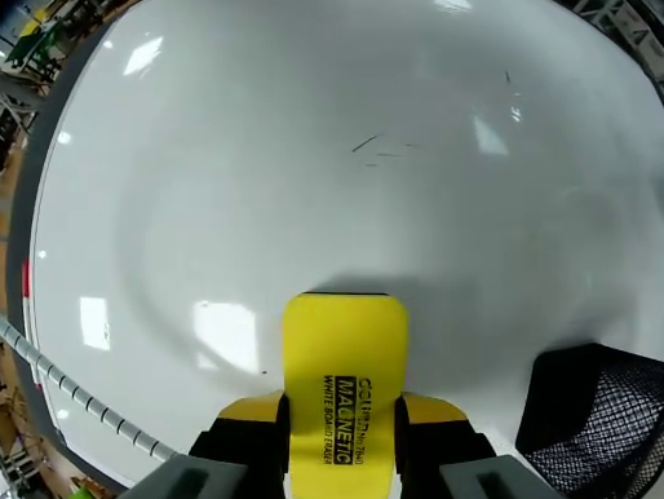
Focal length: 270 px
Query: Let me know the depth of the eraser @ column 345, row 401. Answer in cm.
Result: 9.4
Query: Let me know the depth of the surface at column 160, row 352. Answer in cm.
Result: 13.4
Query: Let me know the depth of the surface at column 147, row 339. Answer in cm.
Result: 13.5
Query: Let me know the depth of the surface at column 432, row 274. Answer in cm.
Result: 12.9
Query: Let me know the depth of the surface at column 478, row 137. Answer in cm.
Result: 13.5
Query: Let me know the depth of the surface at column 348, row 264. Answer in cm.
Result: 13.2
